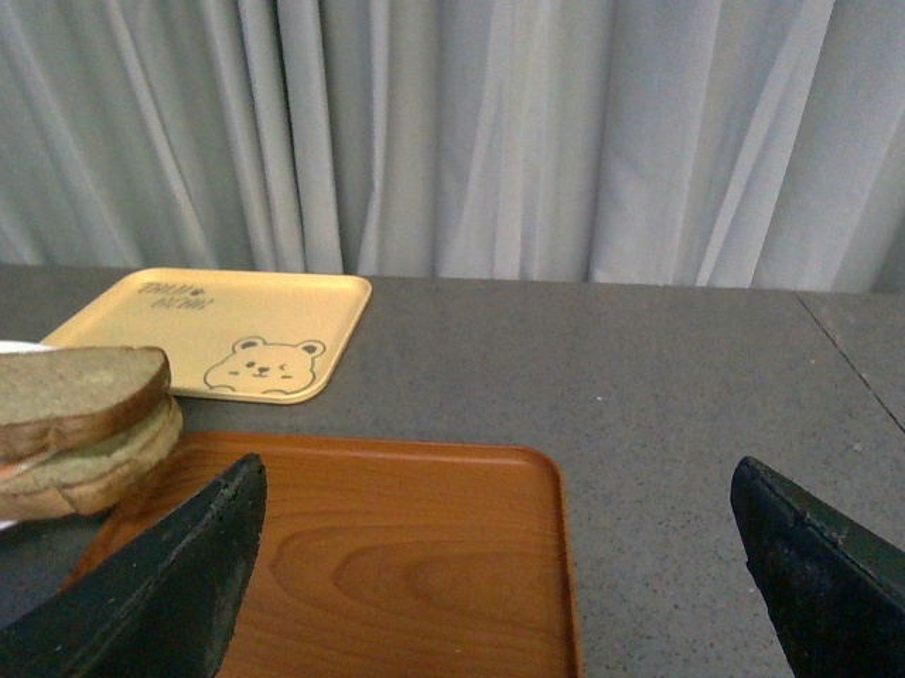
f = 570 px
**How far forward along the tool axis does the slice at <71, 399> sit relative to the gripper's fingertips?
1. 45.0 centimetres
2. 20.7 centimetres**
2. 20.7 centimetres

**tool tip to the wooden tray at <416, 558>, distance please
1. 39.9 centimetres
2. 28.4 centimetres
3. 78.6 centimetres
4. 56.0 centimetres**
2. 28.4 centimetres

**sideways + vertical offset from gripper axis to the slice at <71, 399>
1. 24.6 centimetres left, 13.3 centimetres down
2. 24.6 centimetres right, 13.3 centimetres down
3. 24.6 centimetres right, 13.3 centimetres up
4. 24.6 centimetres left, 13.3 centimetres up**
1. 24.6 centimetres left, 13.3 centimetres down

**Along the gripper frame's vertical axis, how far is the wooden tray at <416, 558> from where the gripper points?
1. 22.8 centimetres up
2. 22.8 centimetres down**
2. 22.8 centimetres down

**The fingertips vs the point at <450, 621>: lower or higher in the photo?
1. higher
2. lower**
1. higher

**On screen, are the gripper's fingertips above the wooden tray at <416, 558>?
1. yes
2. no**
1. yes

